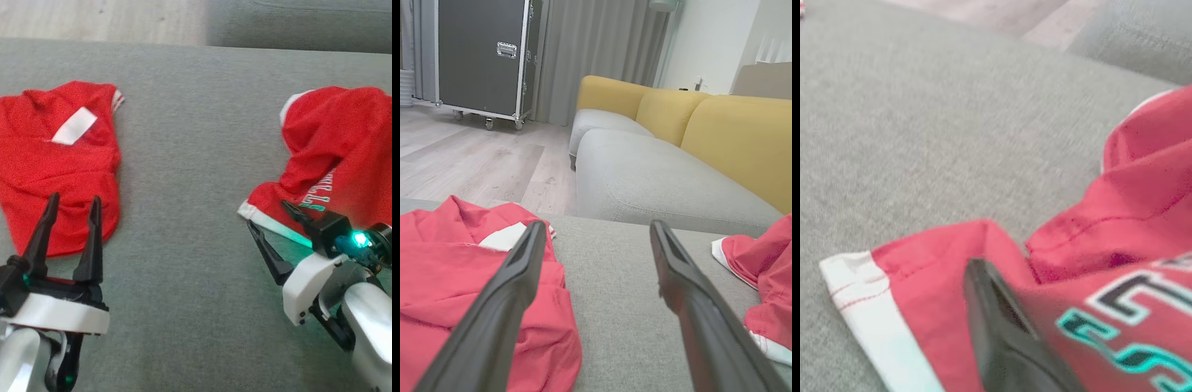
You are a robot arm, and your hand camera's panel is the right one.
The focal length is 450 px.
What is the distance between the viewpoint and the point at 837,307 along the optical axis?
131 mm

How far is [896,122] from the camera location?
0.214 meters

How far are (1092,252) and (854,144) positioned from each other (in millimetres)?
113

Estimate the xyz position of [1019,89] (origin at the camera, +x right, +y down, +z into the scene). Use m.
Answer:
(0.011, -0.057, 0.262)

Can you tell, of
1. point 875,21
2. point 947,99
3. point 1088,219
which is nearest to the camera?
point 1088,219

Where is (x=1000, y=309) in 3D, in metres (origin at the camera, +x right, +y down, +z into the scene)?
(0.001, 0.023, 0.091)

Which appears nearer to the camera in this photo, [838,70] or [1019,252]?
[1019,252]

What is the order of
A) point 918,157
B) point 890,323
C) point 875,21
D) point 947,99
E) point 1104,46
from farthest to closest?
point 1104,46, point 875,21, point 947,99, point 918,157, point 890,323

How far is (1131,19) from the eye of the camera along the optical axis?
1.592ft

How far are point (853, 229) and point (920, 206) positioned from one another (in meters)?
0.028

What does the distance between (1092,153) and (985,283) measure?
136 millimetres

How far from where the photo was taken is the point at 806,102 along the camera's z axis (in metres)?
0.216

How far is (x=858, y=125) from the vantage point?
0.208 meters

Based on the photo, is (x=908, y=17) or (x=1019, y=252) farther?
(x=908, y=17)

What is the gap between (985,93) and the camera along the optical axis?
249mm

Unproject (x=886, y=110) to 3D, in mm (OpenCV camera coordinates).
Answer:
(-53, -43, 220)

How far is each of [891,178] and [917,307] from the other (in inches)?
2.69

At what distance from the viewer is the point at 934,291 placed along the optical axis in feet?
0.446

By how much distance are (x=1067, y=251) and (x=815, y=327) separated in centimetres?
8.1

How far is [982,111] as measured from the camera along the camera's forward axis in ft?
0.768

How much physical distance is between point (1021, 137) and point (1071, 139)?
23 millimetres

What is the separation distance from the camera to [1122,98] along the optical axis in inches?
10.85
